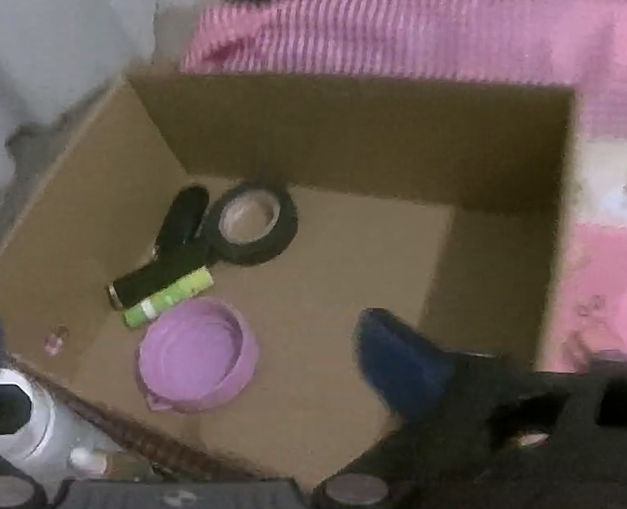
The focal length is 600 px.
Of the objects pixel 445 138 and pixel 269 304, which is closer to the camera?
pixel 445 138

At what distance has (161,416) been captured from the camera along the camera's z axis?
387 mm

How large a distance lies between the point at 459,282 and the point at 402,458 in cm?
32.4

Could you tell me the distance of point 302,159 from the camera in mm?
426

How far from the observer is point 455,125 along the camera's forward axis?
344mm

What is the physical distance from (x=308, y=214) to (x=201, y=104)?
11.1 cm

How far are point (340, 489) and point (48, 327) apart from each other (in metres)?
0.38

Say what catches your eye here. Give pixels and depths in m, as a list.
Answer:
- box (348, 122): 0.377 m
- tape roll (255, 223): 0.447 m
- purple lid (198, 354): 0.399 m
- black cylinder (158, 274): 0.427 m

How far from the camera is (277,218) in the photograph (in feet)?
1.41

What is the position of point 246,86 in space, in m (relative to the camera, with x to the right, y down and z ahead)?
(-0.043, -0.110, 0.382)

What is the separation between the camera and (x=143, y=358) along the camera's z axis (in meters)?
0.39

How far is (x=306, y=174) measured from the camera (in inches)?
17.31

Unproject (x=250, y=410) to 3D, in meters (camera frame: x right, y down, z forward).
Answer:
(-0.037, 0.100, 0.373)

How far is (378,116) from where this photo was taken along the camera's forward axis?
36.2 centimetres

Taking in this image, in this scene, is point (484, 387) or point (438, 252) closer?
point (484, 387)

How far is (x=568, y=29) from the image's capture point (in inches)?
17.70

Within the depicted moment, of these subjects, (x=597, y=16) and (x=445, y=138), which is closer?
(x=445, y=138)

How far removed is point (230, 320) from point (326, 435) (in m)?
0.10
